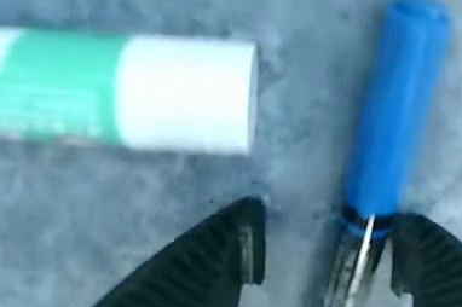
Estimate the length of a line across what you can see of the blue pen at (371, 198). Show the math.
Real size ≈ 1.1 cm
Edges: (346, 192), (396, 205)
Size in pixels = √((396 - 346)² + (205 - 192)²) = 52 px
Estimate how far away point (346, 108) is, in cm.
11.6
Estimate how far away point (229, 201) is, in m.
0.13
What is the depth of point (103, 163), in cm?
12.2
